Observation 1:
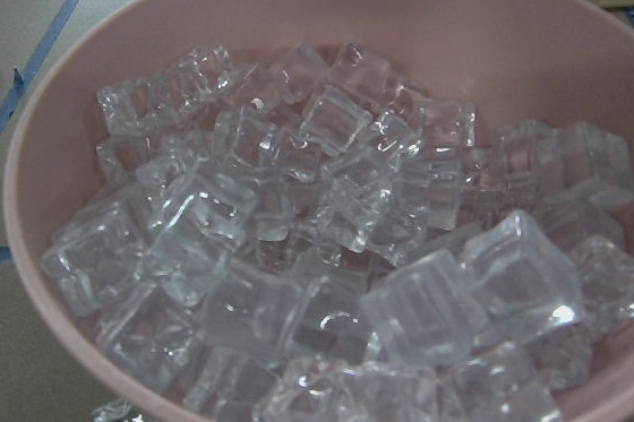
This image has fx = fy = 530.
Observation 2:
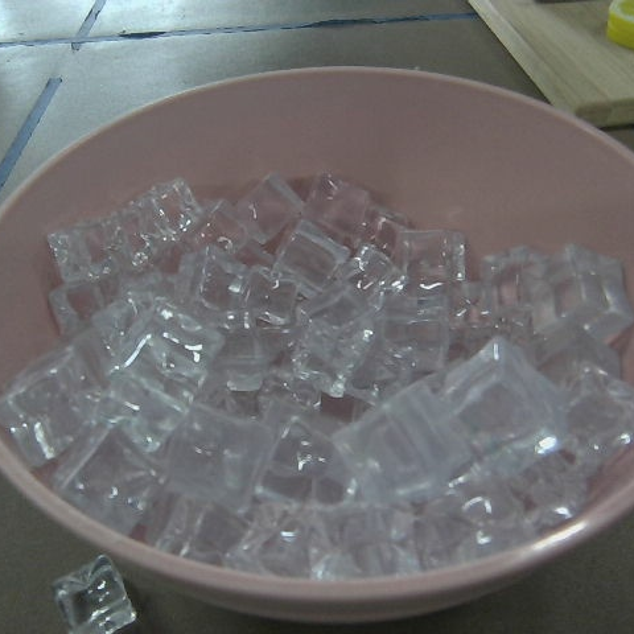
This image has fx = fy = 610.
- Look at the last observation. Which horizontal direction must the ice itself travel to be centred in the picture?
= right
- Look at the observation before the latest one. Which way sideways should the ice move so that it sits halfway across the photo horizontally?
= left
